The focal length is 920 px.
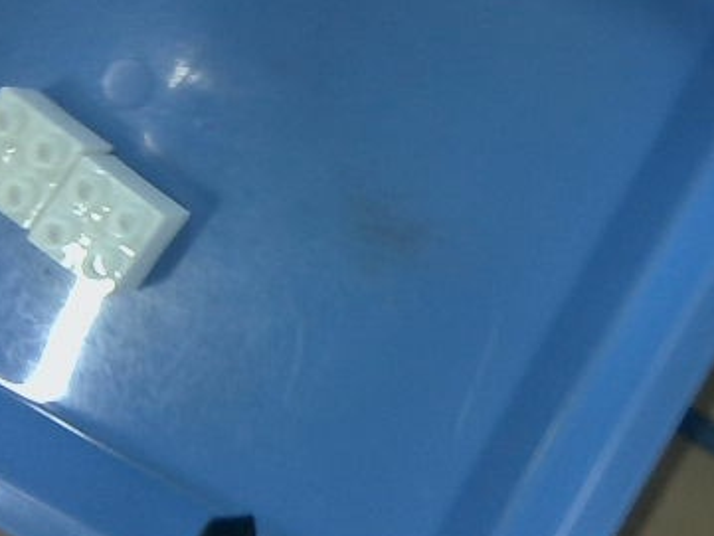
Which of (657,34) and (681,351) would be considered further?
(657,34)

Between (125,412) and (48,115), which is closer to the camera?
(48,115)

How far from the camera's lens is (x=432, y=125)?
285 mm

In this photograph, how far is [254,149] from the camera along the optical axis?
298 mm

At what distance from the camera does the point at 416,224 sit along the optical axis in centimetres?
28.9

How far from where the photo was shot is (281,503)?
1.016 feet

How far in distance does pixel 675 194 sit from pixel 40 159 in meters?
0.20

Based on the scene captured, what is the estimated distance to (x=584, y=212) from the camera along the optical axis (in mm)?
278

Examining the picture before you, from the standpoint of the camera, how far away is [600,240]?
0.28 meters

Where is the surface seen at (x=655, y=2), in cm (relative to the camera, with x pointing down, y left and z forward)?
(-8.0, -9.0, 26.6)

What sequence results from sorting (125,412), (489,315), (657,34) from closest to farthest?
(657,34), (489,315), (125,412)

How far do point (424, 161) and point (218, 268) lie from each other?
76 mm

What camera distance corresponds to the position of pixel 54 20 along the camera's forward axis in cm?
30.8

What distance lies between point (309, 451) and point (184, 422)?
42 mm

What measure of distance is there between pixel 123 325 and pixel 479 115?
135 mm

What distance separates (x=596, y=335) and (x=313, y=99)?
11.6 centimetres

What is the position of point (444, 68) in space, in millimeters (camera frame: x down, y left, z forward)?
(-62, -27, 282)

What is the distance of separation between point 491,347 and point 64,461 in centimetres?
14.2

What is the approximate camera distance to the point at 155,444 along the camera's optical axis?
31.7 cm

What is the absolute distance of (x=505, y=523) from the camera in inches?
11.54

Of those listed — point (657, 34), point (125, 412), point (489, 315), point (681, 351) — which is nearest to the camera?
point (681, 351)

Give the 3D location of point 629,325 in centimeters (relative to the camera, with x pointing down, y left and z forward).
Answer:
(1.8, -8.2, 27.3)
